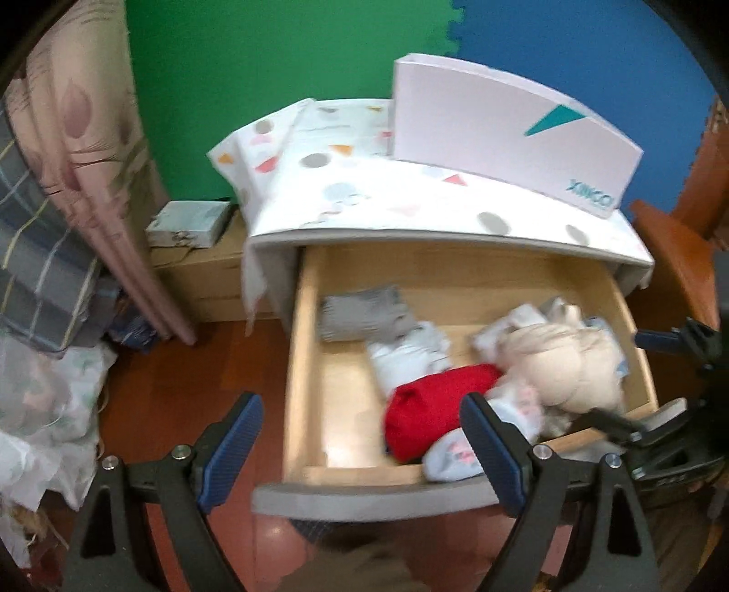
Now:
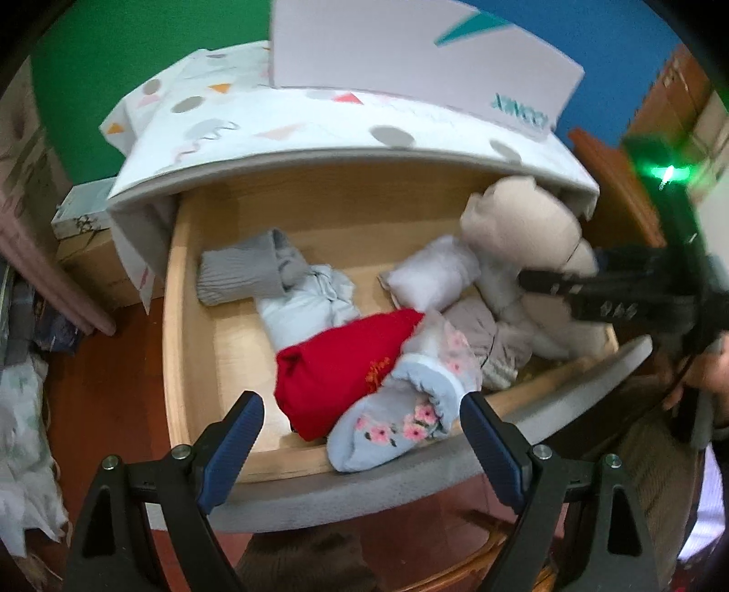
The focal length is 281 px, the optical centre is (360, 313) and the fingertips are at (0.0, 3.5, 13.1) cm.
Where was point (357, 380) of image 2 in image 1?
[452, 416]
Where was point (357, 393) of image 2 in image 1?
[450, 425]
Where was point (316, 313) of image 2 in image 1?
[419, 360]
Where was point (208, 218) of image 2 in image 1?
[331, 265]
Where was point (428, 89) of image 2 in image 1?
[518, 173]
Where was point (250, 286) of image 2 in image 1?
[368, 332]
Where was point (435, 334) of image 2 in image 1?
[513, 385]
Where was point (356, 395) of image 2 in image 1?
[449, 427]
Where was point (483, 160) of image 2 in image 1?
[560, 245]
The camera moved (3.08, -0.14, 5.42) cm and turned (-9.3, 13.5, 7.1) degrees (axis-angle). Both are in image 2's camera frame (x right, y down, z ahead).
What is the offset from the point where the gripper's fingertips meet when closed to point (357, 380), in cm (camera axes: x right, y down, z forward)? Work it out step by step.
Same point in image 1: (452, 416)
Lens distortion: too large to triangulate
Estimated depth ≈ 16.6 cm
Right of the camera ≈ -0.1 cm
Down from the camera ≈ 4.1 cm
From the fingertips = (right, down, depth) - fingertips = (-0.1, 4.1, 16.6) - (0.0, 3.5, 13.1) = (-0.1, 0.6, 3.5) cm
Is that point where the fingertips would close? no
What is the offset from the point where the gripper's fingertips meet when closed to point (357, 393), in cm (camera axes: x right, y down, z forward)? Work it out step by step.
Same point in image 1: (450, 425)
Lens distortion: too large to triangulate
Estimated depth ≈ 16.5 cm
Right of the camera = (x - centre x) · depth / focal length = (357 - 360) · 16.5 / 281 = -0.2 cm
Down from the camera = (y - centre y) · depth / focal length = (393 - 313) · 16.5 / 281 = 4.7 cm
From the fingertips = (right, down, depth) - fingertips = (-0.2, 4.7, 16.5) - (0.0, 3.5, 13.1) = (-0.2, 1.2, 3.4) cm
Is that point where the fingertips would close? no
